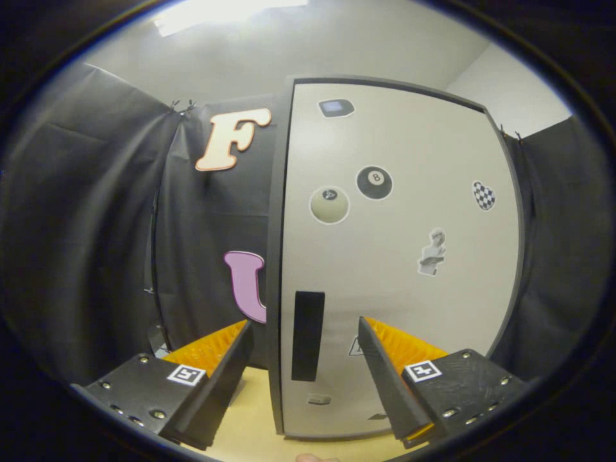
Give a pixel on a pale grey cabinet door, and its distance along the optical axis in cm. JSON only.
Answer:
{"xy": [398, 256], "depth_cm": 22.8}

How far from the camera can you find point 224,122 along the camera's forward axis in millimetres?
707

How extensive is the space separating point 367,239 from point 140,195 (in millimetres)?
767

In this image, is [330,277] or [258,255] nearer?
[330,277]

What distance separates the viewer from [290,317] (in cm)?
22.9

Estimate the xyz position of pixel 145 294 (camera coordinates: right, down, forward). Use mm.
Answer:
(-588, 253, 559)

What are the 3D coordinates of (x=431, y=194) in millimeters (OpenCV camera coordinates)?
(156, -55, 231)

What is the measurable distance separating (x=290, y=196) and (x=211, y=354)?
0.649 feet

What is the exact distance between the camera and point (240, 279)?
2.014 ft

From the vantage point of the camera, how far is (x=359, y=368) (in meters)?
0.220

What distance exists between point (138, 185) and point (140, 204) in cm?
8.0

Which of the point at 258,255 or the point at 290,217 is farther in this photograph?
the point at 258,255

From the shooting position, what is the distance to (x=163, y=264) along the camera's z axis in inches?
23.64

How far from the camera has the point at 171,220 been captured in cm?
62.3

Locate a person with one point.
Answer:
(312,457)

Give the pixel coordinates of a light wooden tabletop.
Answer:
[252,423]

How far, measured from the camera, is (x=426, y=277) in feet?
0.735

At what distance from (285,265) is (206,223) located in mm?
521

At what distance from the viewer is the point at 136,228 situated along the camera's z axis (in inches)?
21.89
